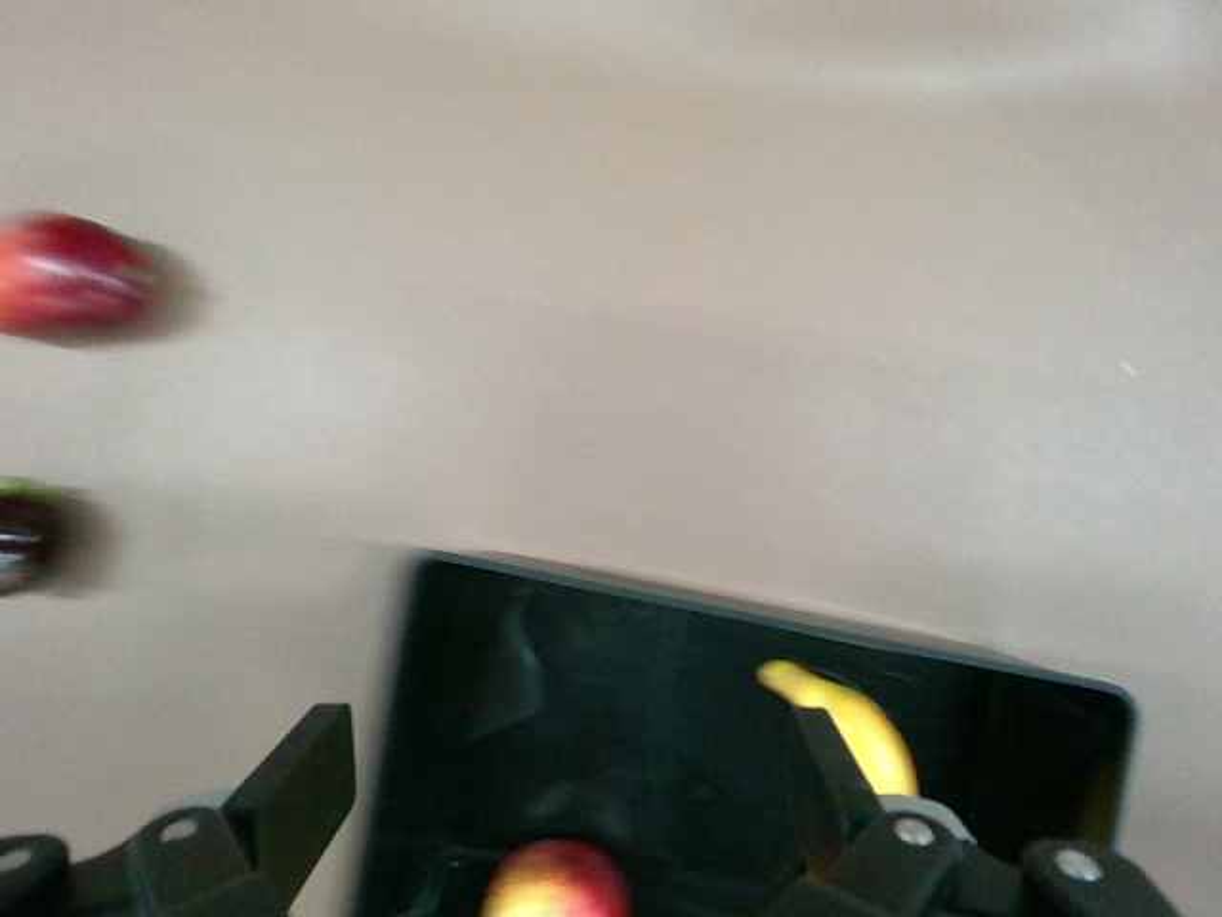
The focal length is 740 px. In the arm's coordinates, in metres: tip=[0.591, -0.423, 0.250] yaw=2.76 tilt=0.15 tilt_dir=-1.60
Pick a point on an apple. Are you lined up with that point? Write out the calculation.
Apple: pixel (556, 889)
Spot straight below the gripper: (623, 599)
Offset right in the image ≈ -0.033 m
Offset up in the image ≈ -0.135 m
Image right, in the arm's axes = (cos(yaw), sin(yaw)) = (cos(2.76), sin(2.76)) = (-0.928, 0.372)
Image up, in the arm's axes = (-sin(yaw), cos(yaw)) = (-0.372, -0.928)
Move = offset right × image right + offset up × image up = -0.033 × (-0.928, 0.372) + (-0.135) × (-0.372, -0.928) = (0.081, 0.113) m
New position = tip + move = (0.591, -0.423) + (0.081, 0.113) = (0.672, -0.310) m
Length of the move = √(0.081² + 0.113²) = 0.139 m
Lined up (within 0.02 m)? 0.139 ≥ 0.02, so no
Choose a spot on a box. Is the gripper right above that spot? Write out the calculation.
Box: pixel (575, 669)
Spot straight below the gripper: (623, 599)
Offset right in the image ≈ -0.028 m
Offset up in the image ≈ -0.039 m
Image right, in the arm's axes = (cos(yaw), sin(yaw)) = (cos(2.76), sin(2.76)) = (-0.928, 0.372)
Image up, in the arm's axes = (-sin(yaw), cos(yaw)) = (-0.372, -0.928)
Move = offset right × image right + offset up × image up = -0.028 × (-0.928, 0.372) + (-0.039) × (-0.372, -0.928) = (0.040, 0.026) m
New position = tip + move = (0.591, -0.423) + (0.040, 0.026) = (0.631, -0.397) m
Length of the move = √(0.040² + 0.026²) = 0.048 m
Lined up (within 0.02 m)? 0.048 ≥ 0.02, so no
